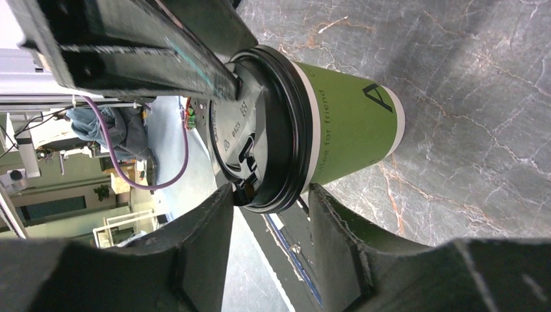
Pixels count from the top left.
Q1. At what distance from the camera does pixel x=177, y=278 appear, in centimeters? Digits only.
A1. 6.2

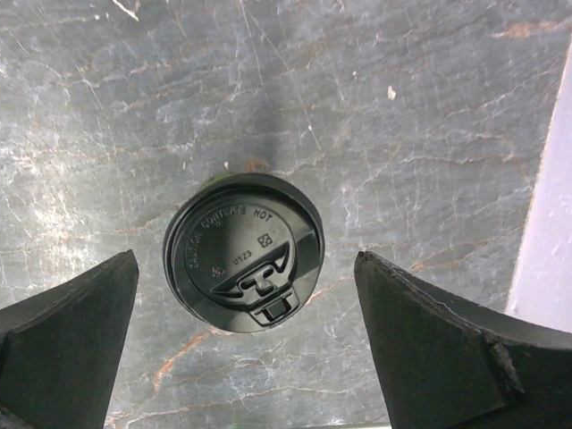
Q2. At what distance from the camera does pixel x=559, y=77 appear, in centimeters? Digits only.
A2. 34.7

